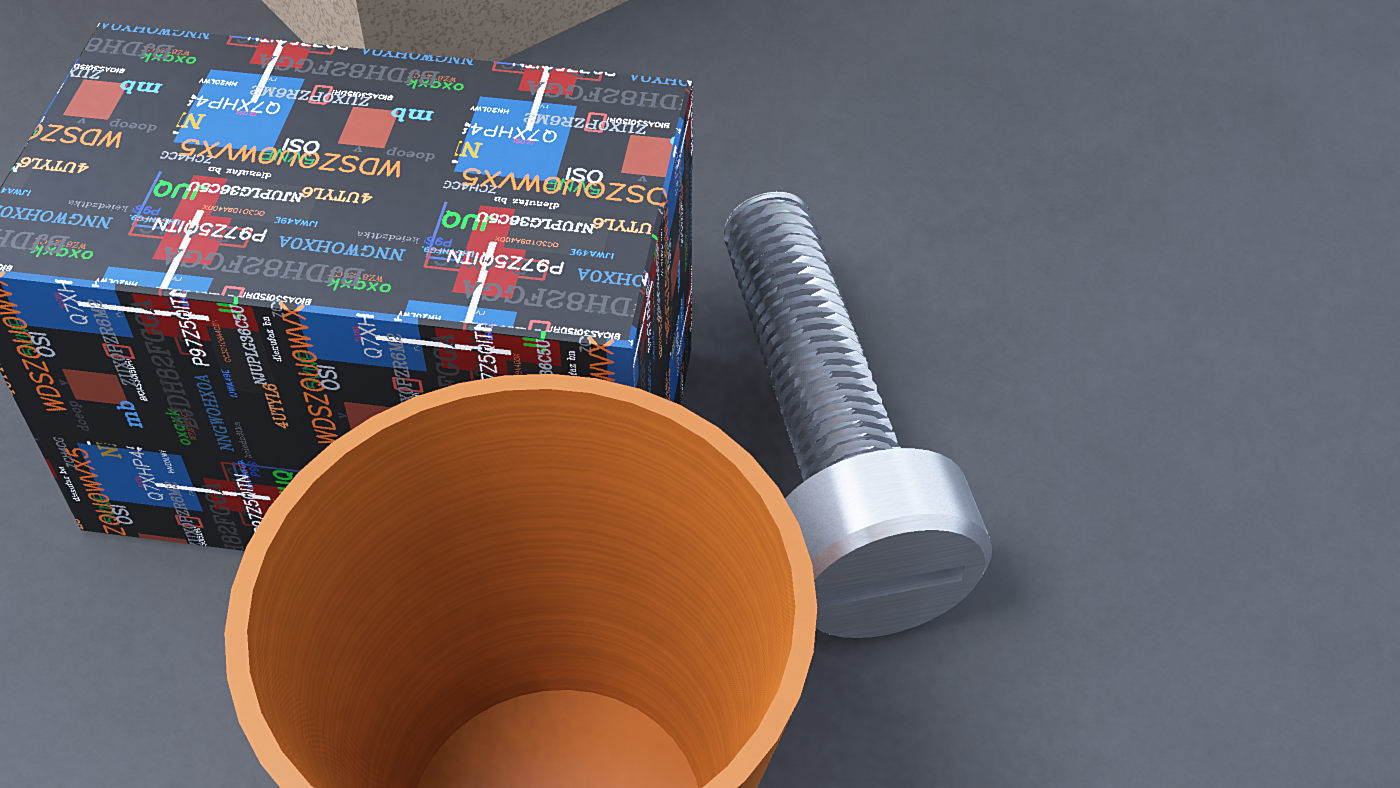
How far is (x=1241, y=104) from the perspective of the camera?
40.5 centimetres

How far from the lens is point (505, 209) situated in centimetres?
27.3

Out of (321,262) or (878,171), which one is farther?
(878,171)

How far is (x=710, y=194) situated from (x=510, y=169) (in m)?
0.11

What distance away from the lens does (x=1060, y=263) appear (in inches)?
14.57

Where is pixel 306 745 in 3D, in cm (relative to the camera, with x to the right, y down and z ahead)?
(-5.6, 5.0, 23.2)

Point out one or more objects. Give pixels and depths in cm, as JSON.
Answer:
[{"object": "box", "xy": [320, 257], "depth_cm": 26.5}]

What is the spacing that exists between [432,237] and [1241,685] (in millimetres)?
169

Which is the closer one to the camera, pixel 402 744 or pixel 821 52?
pixel 402 744

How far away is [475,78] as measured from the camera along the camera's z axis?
29.4cm

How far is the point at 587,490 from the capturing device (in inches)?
10.29

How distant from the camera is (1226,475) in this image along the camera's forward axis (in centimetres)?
33.2

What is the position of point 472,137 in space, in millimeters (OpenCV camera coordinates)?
(-40, -45, 284)

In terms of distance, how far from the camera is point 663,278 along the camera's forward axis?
285 millimetres

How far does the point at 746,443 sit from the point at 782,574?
106 millimetres

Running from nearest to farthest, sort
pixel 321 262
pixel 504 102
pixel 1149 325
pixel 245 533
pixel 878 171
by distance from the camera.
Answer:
1. pixel 321 262
2. pixel 504 102
3. pixel 245 533
4. pixel 1149 325
5. pixel 878 171

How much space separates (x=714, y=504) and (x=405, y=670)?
0.210 feet

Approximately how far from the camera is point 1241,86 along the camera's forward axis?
410 mm
